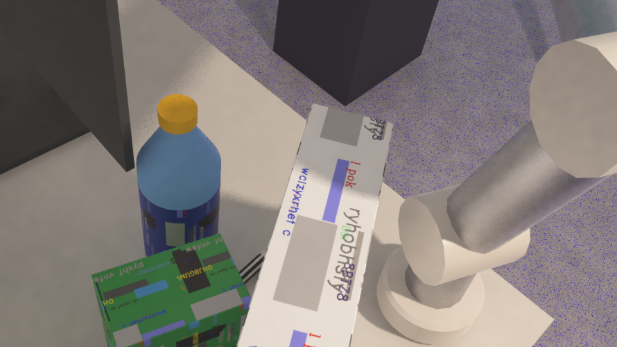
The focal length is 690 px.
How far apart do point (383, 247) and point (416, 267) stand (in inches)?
4.94

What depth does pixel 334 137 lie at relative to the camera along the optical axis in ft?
1.531

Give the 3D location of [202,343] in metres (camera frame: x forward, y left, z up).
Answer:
(0.506, 0.077, -0.124)

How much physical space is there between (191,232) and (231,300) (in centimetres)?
12.4

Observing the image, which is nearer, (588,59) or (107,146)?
(588,59)

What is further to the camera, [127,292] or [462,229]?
[462,229]

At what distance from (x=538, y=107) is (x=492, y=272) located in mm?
350

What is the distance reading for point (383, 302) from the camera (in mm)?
661

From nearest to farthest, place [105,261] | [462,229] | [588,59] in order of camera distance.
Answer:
[588,59]
[462,229]
[105,261]

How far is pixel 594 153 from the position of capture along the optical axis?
0.369 metres

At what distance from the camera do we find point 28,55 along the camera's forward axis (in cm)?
61.7

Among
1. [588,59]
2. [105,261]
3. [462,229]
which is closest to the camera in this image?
[588,59]

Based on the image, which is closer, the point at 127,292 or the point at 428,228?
the point at 127,292

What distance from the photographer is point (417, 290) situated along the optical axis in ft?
2.089

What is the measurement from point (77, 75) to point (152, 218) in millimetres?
133

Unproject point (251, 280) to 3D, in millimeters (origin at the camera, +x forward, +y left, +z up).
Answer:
(676, 56, -105)

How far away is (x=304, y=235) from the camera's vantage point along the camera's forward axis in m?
0.413

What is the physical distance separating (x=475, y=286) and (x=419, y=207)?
0.466 feet

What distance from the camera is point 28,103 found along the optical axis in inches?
30.31

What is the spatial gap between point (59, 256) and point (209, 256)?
9.09 inches

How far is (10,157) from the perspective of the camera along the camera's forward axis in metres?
0.720

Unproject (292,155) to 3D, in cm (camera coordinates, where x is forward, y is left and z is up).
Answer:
(78.4, 1.8, 2.0)

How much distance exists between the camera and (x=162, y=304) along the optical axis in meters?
0.479
